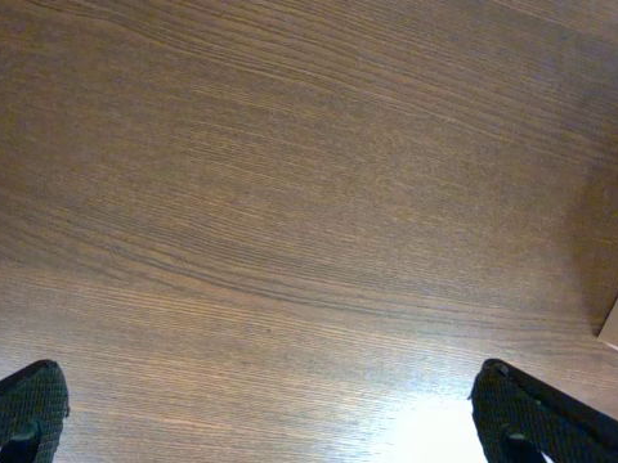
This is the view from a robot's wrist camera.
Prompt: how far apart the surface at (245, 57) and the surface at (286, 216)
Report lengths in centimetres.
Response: 12.0

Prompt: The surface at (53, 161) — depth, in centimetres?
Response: 27.3

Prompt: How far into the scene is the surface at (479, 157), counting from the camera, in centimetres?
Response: 35.4

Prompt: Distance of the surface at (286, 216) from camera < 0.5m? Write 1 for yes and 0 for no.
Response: 1

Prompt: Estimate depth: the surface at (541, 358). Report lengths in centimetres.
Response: 38.4

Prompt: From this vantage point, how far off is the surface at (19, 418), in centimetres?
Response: 7.4

